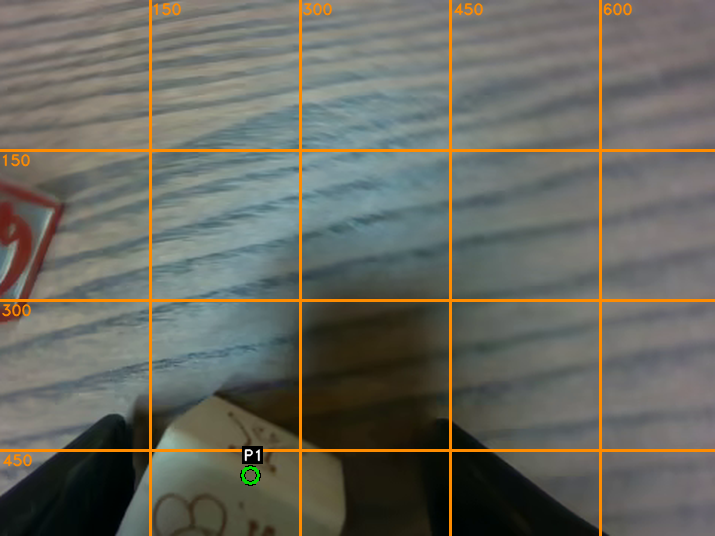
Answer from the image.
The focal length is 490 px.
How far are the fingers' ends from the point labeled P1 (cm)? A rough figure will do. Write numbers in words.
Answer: Two centimetres
